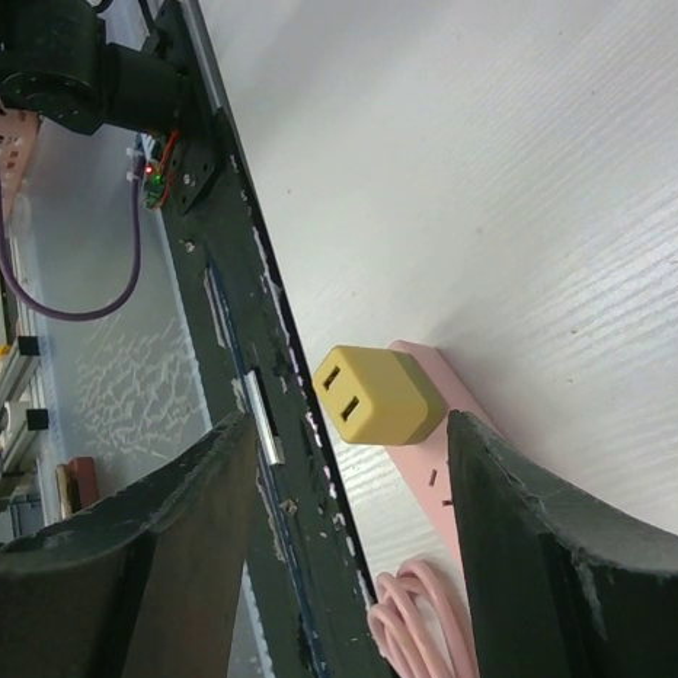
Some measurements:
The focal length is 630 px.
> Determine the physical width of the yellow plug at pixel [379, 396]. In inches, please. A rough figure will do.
2 in, roughly.
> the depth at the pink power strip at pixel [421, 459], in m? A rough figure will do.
I'd estimate 0.29 m.
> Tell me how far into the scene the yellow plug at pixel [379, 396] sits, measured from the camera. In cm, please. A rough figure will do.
Depth: 26 cm.
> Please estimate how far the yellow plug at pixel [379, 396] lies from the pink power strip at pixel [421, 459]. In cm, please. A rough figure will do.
Straight line: 5 cm.
